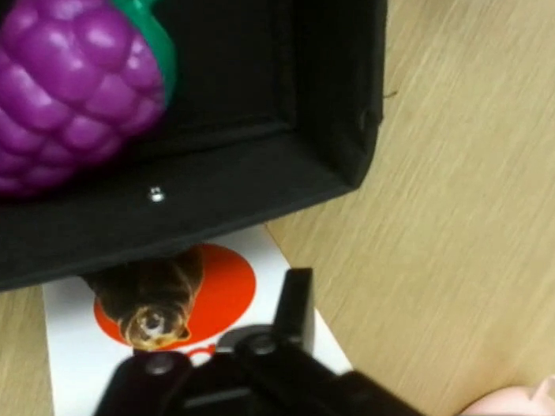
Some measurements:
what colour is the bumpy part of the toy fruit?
Purple
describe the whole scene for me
A black open box sits on a light wood-grain surface with a shiny, bumpy toy fruit inside it. A white card with a picture of a dark animal on a red oval is partly under the box, and the dark gripper reaches in from the bottom edge. Part of a pale pink object shows in the bottom right corner.
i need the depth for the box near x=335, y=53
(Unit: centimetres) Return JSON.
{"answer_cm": 19.0}
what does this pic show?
A wrist camera view of a toy fruit in an open box on a wood-look surface, with a printed card partly under the box and the gripper in front.
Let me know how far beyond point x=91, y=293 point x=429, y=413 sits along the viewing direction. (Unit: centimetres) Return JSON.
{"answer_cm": 20.4}
